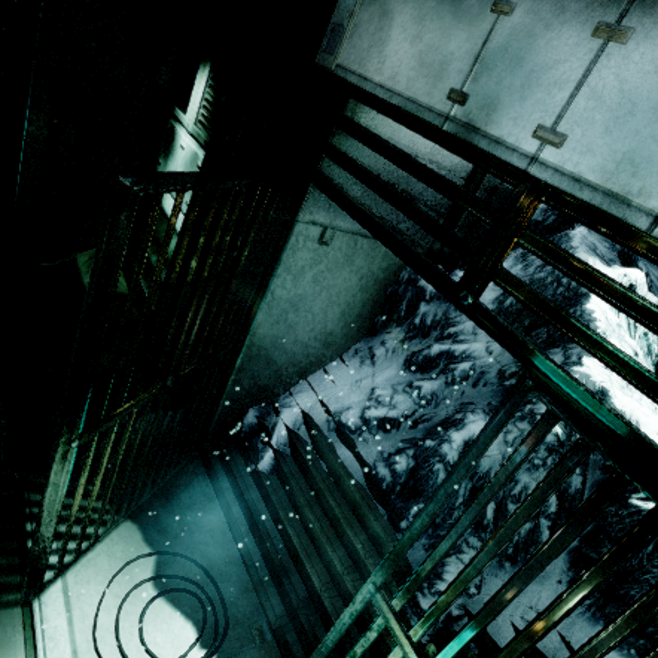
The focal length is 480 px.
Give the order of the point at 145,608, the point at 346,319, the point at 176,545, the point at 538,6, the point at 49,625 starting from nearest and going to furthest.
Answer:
the point at 538,6 → the point at 49,625 → the point at 145,608 → the point at 176,545 → the point at 346,319

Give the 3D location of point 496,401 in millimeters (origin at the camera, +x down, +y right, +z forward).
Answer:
(573, 1332, 3777)

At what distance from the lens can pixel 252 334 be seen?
4215 millimetres

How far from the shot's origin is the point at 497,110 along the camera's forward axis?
6.52 ft

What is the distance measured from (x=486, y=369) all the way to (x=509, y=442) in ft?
2.58

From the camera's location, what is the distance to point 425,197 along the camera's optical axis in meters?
4.25

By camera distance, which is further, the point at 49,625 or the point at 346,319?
the point at 346,319

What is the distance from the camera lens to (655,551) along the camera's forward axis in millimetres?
2789

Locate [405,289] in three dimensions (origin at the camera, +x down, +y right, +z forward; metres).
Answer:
(-0.39, 0.76, 4.69)

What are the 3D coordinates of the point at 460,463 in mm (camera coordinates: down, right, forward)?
(620, 608, 2197)

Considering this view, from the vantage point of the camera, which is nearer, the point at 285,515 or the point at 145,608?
the point at 145,608

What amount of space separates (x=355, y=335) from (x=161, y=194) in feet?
10.3

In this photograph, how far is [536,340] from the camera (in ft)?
12.3

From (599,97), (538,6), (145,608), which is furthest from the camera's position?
(145,608)

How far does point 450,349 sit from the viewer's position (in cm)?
424

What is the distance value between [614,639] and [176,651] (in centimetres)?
286

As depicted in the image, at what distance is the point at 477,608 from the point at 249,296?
2.87 metres

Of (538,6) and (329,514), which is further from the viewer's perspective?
(329,514)

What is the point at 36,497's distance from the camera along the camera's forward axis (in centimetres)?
379

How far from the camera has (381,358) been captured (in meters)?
4.74

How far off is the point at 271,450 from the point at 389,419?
3.93 feet

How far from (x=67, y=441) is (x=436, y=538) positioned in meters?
2.66

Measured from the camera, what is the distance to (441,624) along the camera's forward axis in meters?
3.38
